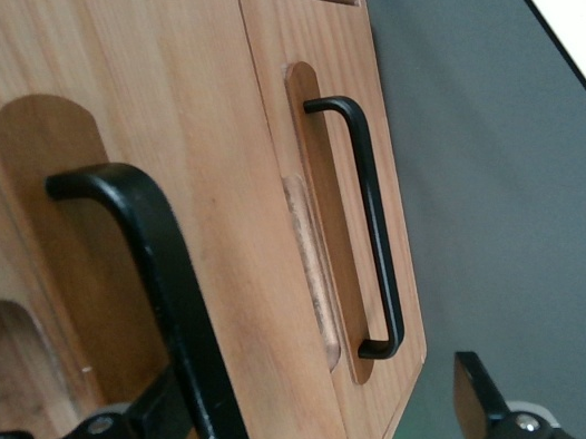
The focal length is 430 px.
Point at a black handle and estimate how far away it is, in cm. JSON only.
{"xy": [138, 205], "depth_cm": 10.7}
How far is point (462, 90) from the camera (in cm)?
32.9
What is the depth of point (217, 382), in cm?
12.4
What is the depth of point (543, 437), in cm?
9.0
